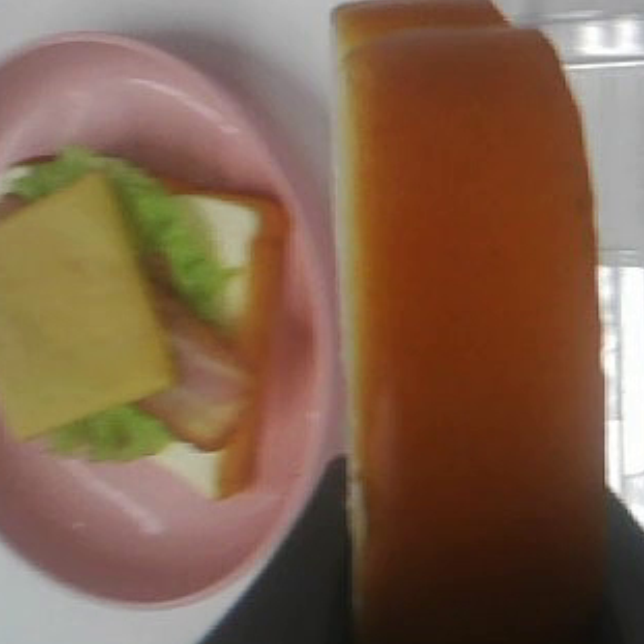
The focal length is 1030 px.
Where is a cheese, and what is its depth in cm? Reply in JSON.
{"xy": [71, 340], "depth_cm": 37.2}
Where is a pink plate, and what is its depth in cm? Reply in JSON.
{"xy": [116, 531], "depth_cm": 40.2}
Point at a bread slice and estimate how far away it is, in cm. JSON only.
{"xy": [466, 216], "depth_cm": 7.7}
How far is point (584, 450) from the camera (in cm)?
7.8
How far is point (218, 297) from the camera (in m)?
0.353
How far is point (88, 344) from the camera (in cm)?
36.8
